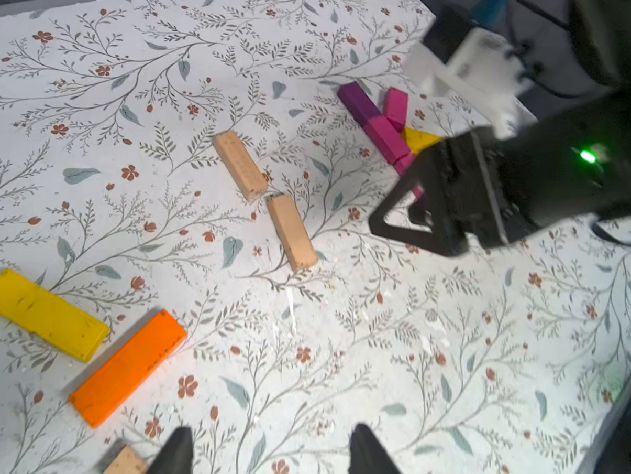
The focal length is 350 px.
[INFO] alignment offset from the gripper's centerline to the tan block at pixel <124, 469> (cm): 9.7 left / 14.9 down
[INFO] the purple block at pixel <356, 98> vertical misalignment, end effector frame (cm): 3.6 up
[INFO] the tan block at pixel <124, 469> depth value (cm): 24.0
[INFO] end effector lateral offset to the yellow block at pixel <43, 313> (cm): 16.9 left
[INFO] the purple block at pixel <356, 98> offset from gripper (L/R) (cm): 11.5 right
[INFO] the orange block at pixel <128, 368> L-R distance from jaws (cm): 10.5 left
[INFO] axial distance tip to the orange block at pixel <128, 368> (cm): 13.5
